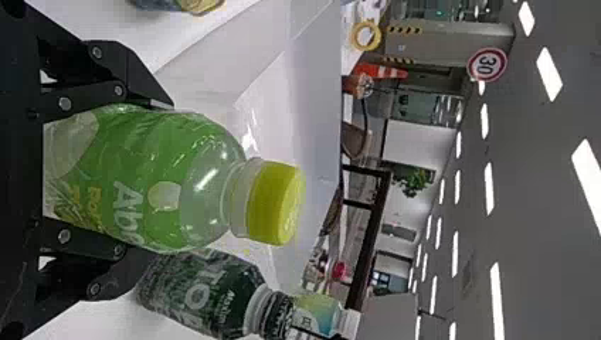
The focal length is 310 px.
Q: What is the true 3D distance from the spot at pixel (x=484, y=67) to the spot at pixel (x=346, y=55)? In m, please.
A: 3.68 meters
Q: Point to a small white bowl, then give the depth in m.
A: I can't spot any small white bowl.
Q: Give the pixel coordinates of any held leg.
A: The camera can't see the held leg from here.
